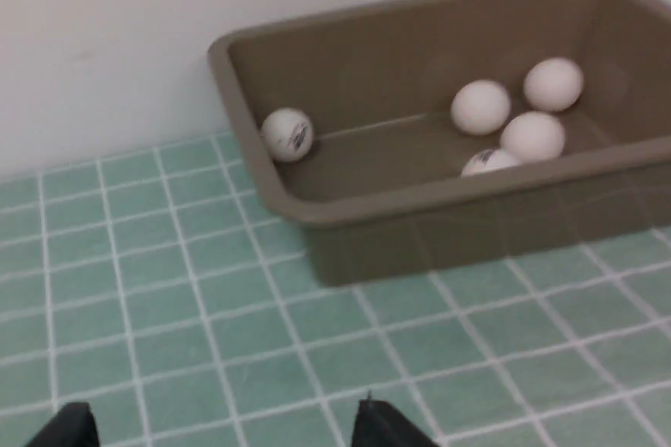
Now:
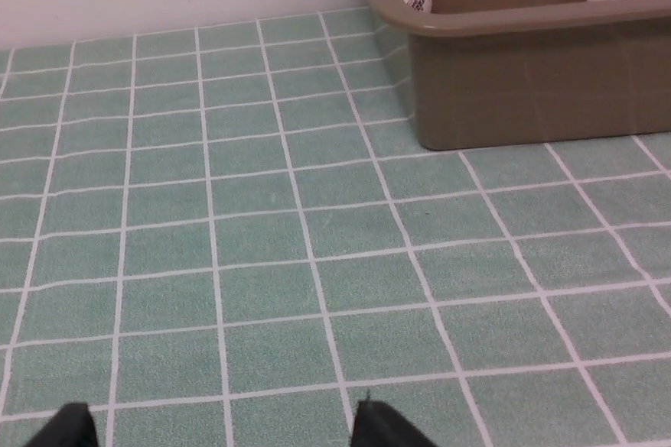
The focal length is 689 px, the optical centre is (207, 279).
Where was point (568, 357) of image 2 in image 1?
out of view
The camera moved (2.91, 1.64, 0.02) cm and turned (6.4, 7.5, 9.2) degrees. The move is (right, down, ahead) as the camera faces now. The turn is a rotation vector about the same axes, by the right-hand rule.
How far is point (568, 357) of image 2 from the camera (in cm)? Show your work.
Same point in image 1: out of view, so can't triangulate
Depth ~ 27.9 cm
